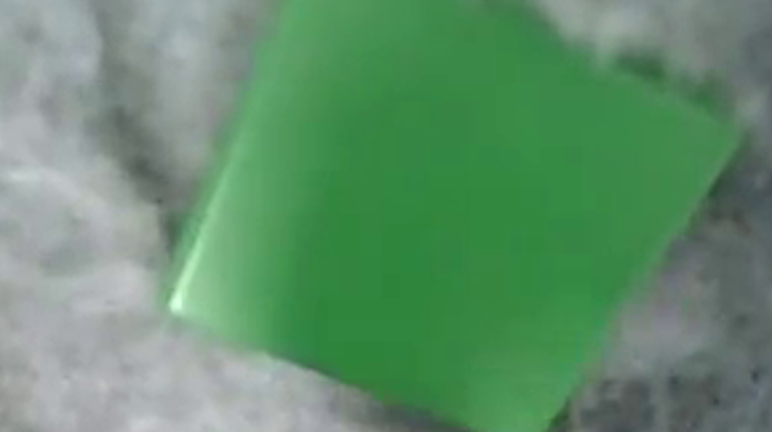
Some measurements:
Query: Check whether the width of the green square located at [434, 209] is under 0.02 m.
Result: nope
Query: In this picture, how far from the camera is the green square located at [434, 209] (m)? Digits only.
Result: 0.095
